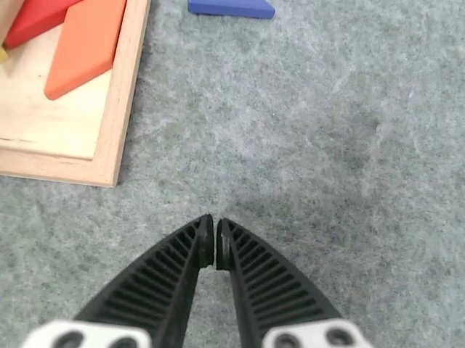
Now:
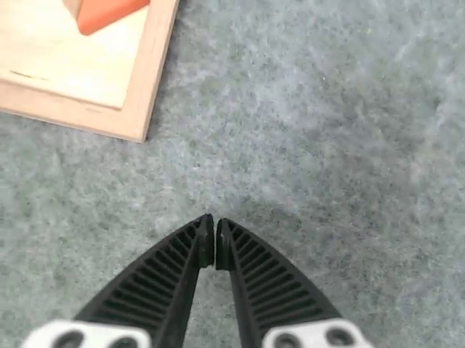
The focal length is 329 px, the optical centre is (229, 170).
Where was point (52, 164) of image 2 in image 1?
[33, 216]
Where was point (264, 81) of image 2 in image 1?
[221, 122]
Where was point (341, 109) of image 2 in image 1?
[292, 138]
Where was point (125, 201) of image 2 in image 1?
[102, 243]
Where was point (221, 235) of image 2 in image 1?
on the gripper
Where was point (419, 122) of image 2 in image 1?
[362, 142]
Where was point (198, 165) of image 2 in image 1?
[168, 202]
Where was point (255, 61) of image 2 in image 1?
[211, 106]
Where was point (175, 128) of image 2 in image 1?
[144, 171]
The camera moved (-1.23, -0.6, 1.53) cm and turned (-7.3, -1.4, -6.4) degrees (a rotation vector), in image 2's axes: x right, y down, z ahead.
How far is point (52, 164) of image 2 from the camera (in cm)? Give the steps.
Same point in image 1: (33, 216)
Lens distortion: small
Corrected for the turn = (33, 216) rotated by (7.3, 1.4, 6.4) degrees = (43, 152)
Parallax in y = 152 - 164 = -12 px
Pixels from centre = 152 - 170 = -18 px
Depth = (focal length · move down - pixels from centre · move ahead) / parallax = (329 · (-0.6) - (-18) · 1.53) / (-12) = (-197.4 - (-27.54)) / (-12) = -169.86 / (-12) = 14.2 cm
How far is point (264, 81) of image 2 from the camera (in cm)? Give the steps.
Same point in image 1: (221, 122)
Lens distortion: small
Corrected for the turn = (221, 122) rotated by (7.3, 1.4, 6.4) degrees = (237, 78)
Parallax in x = 237 - 264 = -27 px
Pixels from centre = 237 - 229 = 8 px
Depth = (focal length · move right - pixels from centre · move ahead) / parallax = (329 · (-1.23) - 8 · 1.53) / (-27) = (-404.67 - 12.24) / (-27) = -416.91 / (-27) = 15.4 cm
